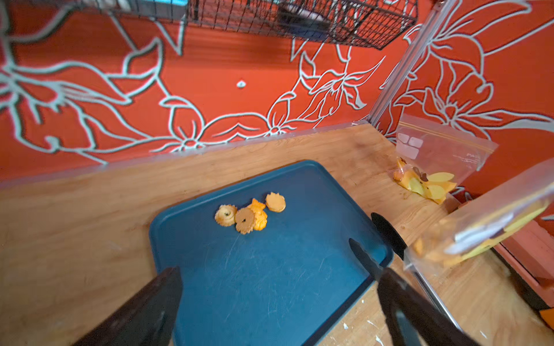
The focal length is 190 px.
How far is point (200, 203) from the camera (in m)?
0.356
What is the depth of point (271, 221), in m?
0.367
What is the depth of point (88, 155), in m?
0.357
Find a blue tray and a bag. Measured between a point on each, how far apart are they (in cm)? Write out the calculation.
Blue tray: at (272, 285), depth ≈ 29.5 cm
Bag: at (441, 154), depth ≈ 43.9 cm
Difference in the image plane ≈ 42.5 cm
Depth difference = 43.9 − 29.5 = 14.4 cm
Straight-line distance = √(difference in the image plane² + depth difference²) = √(42.5² + 14.4²) = 44.9 cm
